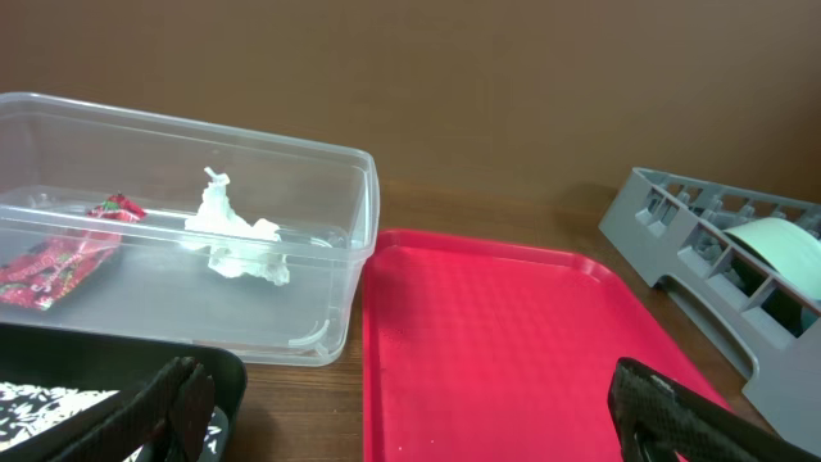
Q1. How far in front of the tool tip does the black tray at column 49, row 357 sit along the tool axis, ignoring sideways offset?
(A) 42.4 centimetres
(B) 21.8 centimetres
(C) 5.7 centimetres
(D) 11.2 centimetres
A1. D

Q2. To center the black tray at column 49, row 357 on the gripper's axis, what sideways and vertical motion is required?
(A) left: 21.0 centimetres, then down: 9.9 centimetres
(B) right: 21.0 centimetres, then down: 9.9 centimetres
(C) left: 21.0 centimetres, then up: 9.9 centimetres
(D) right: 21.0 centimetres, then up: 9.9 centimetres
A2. A

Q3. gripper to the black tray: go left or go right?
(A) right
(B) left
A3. B

